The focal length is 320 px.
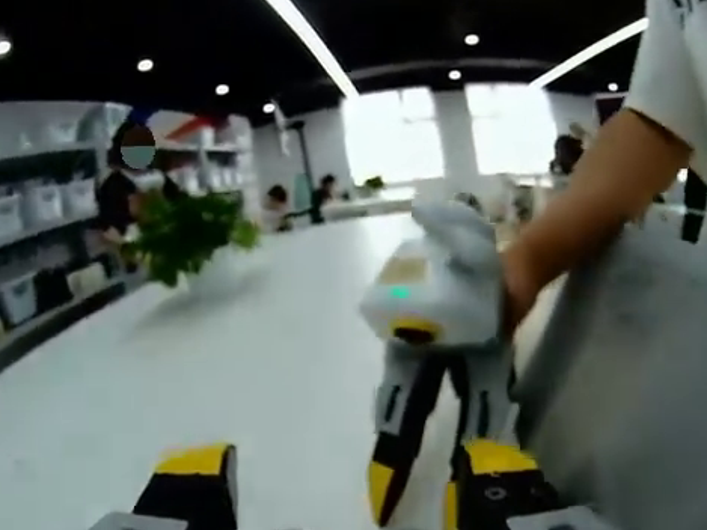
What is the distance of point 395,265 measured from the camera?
0.546 ft

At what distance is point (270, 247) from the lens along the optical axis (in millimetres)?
1412

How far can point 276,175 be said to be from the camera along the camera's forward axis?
5.278 meters

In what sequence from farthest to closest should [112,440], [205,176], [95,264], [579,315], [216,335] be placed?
[205,176]
[95,264]
[216,335]
[112,440]
[579,315]

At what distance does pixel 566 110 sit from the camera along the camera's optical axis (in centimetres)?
432.9

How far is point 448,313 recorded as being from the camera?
0.487 feet

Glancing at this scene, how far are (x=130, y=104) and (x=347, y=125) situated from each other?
350.0 cm

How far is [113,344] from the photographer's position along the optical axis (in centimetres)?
56.5

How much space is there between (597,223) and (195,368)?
20.71 inches

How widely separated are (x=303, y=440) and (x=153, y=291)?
1.012 metres

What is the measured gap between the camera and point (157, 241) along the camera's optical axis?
2.194 feet

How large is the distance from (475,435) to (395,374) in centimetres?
7.0

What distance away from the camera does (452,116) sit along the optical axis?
482.1 centimetres

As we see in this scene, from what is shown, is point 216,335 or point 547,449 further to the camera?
point 216,335

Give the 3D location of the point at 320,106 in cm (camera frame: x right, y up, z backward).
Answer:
(-54.7, 282.1, -515.9)

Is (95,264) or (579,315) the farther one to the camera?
(95,264)

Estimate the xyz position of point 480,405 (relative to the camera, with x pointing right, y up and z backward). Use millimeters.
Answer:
(75, -80, -163)

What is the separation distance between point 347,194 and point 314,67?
6.806ft

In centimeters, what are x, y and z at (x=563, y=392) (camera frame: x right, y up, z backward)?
(18.4, -10.4, -21.9)

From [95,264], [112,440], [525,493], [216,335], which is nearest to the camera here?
[525,493]

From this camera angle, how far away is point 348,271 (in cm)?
82.2

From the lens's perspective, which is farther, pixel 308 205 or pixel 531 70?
pixel 531 70

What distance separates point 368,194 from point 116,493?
4.410 metres
